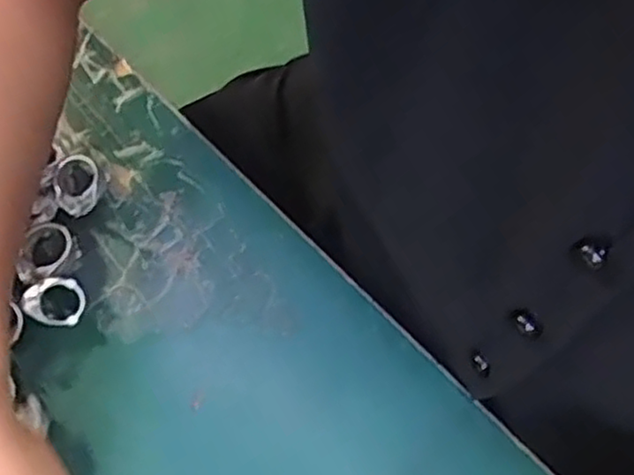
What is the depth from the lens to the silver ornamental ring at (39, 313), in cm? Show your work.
Edge pixels: (19, 302), (86, 302)
Physical span across the view ≈ 3.3 cm
Apparent span = 86 - 19 = 67 px
Focal length ≈ 680 px
Distance from the camera = focal length * physical span / apparent span = 680 * 3.3 / 67 = 33.5 cm
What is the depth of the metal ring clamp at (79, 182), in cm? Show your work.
Edge pixels: (76, 154), (76, 218)
Physical span across the view ≈ 3.3 cm
Apparent span = 218 - 154 = 64 px
Distance from the camera = focal length * physical span / apparent span = 680 * 3.3 / 64 = 35.1 cm
